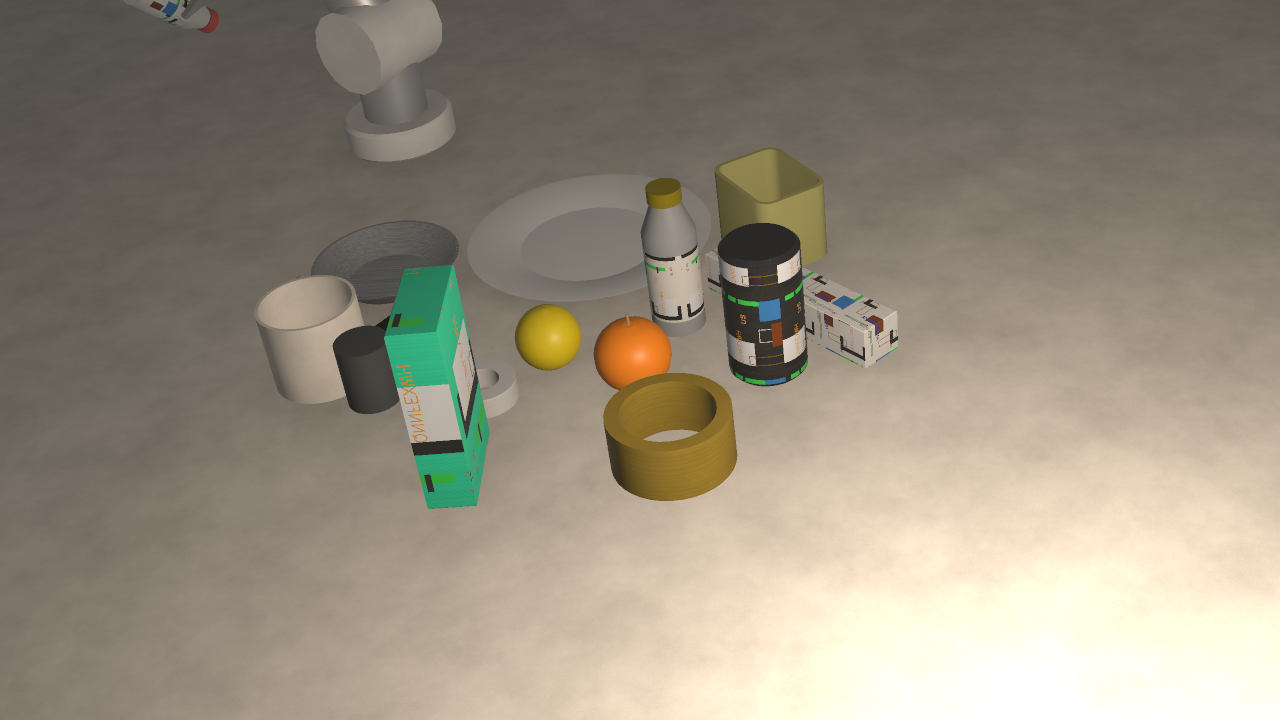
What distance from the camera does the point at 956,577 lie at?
3.501ft

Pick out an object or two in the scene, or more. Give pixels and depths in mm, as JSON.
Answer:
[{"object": "plate", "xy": [572, 239], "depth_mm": 1499}]

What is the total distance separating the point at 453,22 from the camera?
199.8cm

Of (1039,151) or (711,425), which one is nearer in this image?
(711,425)

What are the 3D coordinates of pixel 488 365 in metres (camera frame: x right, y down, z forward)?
(-0.129, 0.005, 1.312)

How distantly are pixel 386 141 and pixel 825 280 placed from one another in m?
0.58

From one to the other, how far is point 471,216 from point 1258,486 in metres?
0.81

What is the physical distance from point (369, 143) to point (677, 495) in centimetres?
69.2

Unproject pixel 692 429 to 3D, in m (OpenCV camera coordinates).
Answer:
(0.042, 0.056, 1.236)

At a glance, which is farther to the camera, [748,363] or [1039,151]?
[1039,151]

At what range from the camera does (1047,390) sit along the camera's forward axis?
4.022 feet

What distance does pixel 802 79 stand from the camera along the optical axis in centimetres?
174.0

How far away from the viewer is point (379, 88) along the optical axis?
1662 millimetres

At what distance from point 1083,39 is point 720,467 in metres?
0.84

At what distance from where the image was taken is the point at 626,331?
4.127ft

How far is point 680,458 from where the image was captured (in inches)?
45.12

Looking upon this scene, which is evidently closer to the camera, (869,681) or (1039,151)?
(869,681)

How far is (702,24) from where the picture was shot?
1.90 m
